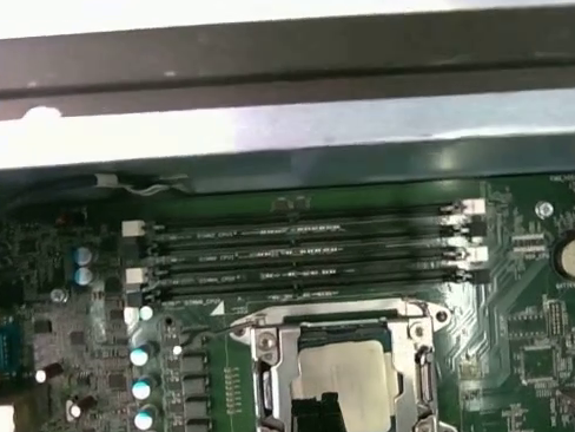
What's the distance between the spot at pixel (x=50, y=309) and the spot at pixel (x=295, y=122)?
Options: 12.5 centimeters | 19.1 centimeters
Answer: 19.1 centimeters
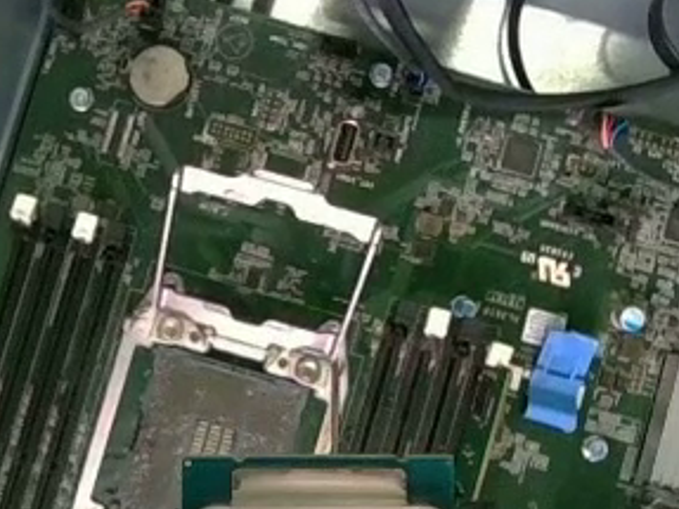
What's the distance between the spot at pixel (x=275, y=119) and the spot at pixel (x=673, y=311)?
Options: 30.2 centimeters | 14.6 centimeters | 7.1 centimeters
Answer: 14.6 centimeters
